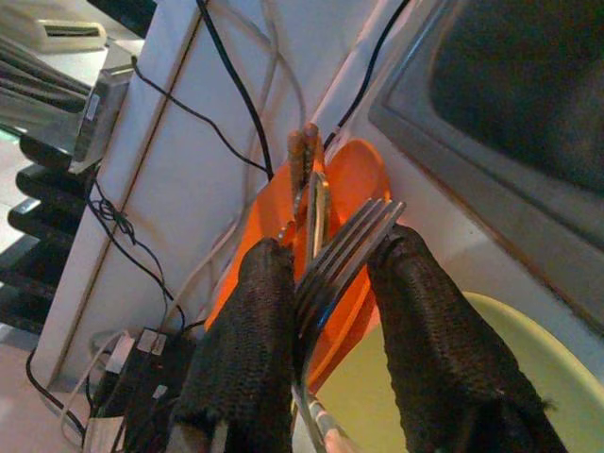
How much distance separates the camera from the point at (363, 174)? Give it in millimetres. 302mm
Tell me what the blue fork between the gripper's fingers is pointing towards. The fork is silver, not blue.
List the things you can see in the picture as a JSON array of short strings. ["gripper fingers", "metal fork", "orange dish", "yellow-green bowl", "cables", "white wall"]
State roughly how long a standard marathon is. A marathon is about 42.2 kilometres long.
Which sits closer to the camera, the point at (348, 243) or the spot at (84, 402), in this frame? the point at (348, 243)
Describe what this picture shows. Two dark, textured gripper fingers are around a utensil, with colourful dishes behind them and cables running along a pale wall.
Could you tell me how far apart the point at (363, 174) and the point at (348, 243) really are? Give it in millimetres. 213mm
